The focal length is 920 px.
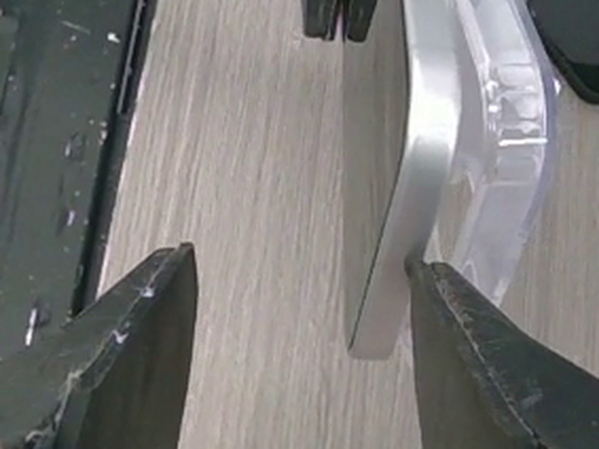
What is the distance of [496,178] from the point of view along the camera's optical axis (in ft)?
0.470

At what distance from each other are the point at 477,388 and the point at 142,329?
0.040 metres

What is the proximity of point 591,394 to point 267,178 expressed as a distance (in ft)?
1.352

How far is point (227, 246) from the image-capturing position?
490mm

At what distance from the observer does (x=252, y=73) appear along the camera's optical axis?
0.511m

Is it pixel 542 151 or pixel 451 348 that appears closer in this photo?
pixel 451 348

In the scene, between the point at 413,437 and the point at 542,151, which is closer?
the point at 542,151

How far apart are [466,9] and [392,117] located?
0.075ft

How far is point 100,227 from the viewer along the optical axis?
50.1 centimetres

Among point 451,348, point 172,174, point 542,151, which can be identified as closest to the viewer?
point 451,348

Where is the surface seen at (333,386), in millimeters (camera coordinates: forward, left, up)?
(473, -18, -82)

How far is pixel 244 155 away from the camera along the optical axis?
1.642 feet

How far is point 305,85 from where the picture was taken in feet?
1.668

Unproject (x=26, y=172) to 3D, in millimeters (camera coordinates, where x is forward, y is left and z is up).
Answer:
(498, 148, 29)

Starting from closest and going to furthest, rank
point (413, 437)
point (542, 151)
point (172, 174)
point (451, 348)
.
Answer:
point (451, 348) < point (542, 151) < point (413, 437) < point (172, 174)

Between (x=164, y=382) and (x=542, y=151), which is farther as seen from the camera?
(x=542, y=151)

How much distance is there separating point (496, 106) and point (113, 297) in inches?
2.54

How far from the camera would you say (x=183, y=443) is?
1.536 ft

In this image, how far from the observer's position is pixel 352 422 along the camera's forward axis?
0.469m

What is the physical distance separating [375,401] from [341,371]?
23 millimetres

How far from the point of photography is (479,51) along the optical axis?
0.473ft

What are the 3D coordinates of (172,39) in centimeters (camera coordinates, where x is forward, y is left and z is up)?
(51.6, 7.2, 10.5)

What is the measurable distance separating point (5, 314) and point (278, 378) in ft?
0.479
